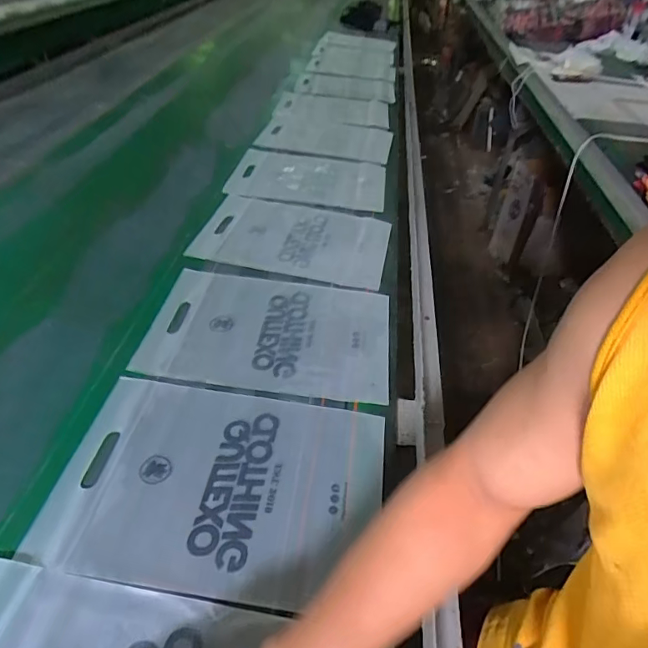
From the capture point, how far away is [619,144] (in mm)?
1450

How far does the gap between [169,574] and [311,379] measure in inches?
11.77

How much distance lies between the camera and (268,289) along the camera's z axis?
2.686ft

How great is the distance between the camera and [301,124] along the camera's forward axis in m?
1.324

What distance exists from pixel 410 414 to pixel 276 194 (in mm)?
618

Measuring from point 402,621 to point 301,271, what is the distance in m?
0.602

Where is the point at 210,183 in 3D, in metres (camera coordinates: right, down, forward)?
(-0.252, -0.311, 1.049)

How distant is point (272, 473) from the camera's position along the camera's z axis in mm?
569

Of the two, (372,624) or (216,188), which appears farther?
(216,188)

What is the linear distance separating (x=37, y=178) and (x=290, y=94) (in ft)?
2.686

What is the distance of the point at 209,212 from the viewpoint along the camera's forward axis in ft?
3.209

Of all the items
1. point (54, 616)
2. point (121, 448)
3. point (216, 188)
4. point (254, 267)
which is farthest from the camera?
point (216, 188)

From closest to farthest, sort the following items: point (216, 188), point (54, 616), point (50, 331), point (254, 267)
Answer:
point (54, 616) → point (50, 331) → point (254, 267) → point (216, 188)

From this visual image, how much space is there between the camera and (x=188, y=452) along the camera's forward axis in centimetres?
58.5

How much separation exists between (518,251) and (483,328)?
43.4cm

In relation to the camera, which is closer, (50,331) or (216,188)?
(50,331)

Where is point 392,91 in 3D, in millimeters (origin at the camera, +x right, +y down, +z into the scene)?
(242, -825, 1684)

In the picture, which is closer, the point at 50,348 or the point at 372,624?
the point at 372,624

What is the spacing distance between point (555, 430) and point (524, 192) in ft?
6.932

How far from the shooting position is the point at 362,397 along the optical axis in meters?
0.663

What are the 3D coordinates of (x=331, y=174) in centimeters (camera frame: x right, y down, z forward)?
(1.7, -36.2, 115.2)

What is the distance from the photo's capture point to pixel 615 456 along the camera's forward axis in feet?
0.777

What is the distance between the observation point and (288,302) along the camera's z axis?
2.605 feet
